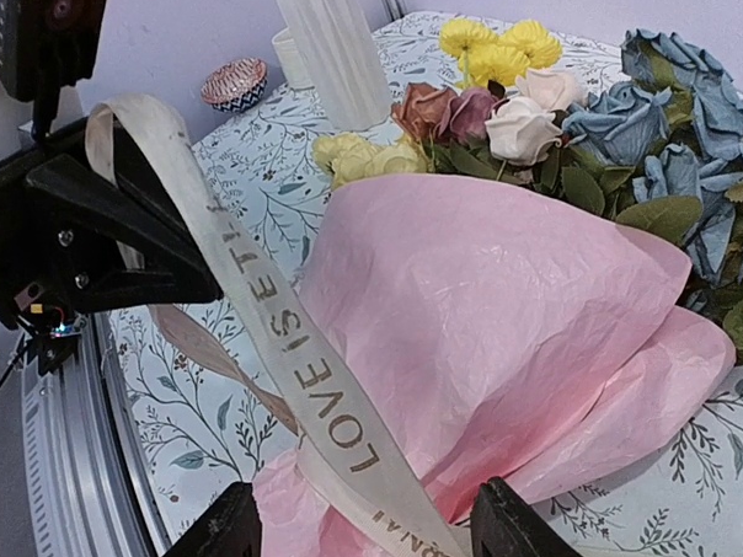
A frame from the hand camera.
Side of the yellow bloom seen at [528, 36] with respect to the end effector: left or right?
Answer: right
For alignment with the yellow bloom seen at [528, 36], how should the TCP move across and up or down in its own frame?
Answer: right 0.16 m / up 0.16 m
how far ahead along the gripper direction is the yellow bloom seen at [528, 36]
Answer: 0.33 m
